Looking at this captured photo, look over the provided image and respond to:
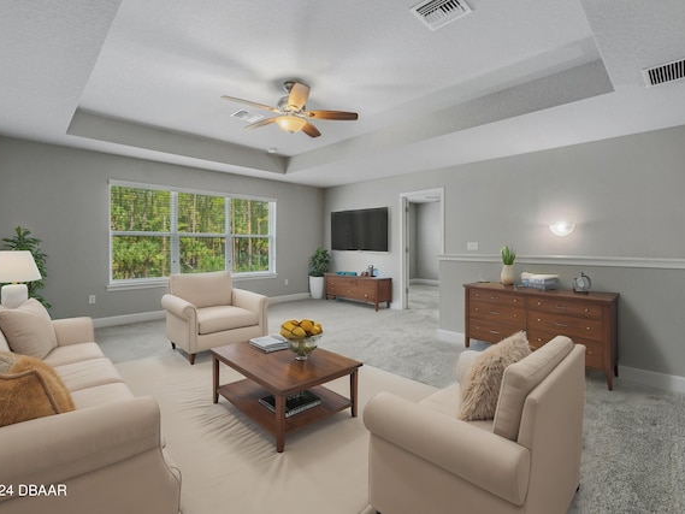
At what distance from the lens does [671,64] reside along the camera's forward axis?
2.27m

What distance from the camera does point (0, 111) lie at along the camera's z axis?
360cm

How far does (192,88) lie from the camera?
11.8 ft

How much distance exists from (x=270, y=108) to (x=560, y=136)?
10.1 ft

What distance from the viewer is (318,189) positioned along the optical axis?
790cm

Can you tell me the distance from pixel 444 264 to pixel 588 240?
5.42 feet

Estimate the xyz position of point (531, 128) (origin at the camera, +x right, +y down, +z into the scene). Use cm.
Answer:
(195, -133, 361)

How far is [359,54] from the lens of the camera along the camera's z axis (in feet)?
9.49

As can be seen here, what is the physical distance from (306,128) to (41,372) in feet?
9.80

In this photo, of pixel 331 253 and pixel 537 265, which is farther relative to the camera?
pixel 331 253

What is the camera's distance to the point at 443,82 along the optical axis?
3367 millimetres

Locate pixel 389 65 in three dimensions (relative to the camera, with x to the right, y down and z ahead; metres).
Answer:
(0.41, -1.65, 3.06)

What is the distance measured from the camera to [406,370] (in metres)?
3.44

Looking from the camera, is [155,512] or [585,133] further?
[585,133]

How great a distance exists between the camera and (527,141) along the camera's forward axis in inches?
159

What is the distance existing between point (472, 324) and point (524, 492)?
3.01m

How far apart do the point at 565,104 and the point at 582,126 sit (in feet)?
2.26

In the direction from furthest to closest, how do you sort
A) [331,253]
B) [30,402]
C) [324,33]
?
1. [331,253]
2. [324,33]
3. [30,402]

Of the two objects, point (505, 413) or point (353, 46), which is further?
point (353, 46)

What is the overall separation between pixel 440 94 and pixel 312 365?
116 inches

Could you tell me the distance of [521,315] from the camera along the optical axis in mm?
3587

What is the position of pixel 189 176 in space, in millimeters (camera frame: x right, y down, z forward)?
(-2513, -1332, 5999)

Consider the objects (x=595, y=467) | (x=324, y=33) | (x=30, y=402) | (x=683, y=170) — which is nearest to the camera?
(x=30, y=402)
